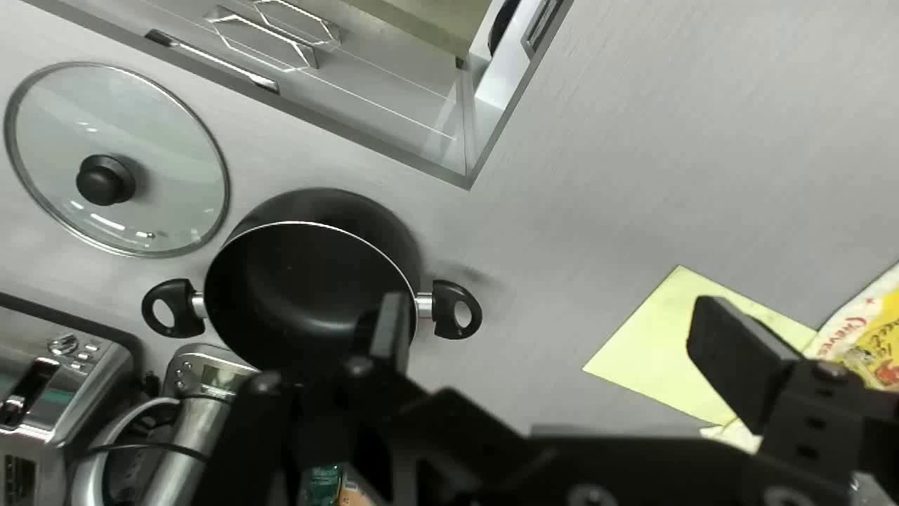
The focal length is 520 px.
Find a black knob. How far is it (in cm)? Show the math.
Location: (104, 181)
Opposite edges: (105, 155), (105, 205)
Size in the image = 205 − 155 = 50 px
Real size ≈ 5.4 cm
Distance from the camera = focal length × real size ÷ size in the image = 520 × 5.4 ÷ 50 = 56.2 cm
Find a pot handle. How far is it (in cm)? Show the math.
Location: (176, 292)
Opposite edges: (142, 312), (193, 307)
Size in the image = √((193 − 142)² + (312 − 307)²) = 51 px
Real size ≈ 6.5 cm
Distance from the camera = focal length × real size ÷ size in the image = 520 × 6.5 ÷ 51 = 66.3 cm
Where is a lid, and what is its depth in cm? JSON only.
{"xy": [114, 152], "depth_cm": 59.4}
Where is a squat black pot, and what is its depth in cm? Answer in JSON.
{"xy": [319, 254], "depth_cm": 63.6}
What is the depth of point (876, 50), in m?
0.521
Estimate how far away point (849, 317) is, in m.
0.702
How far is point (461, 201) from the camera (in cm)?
62.3
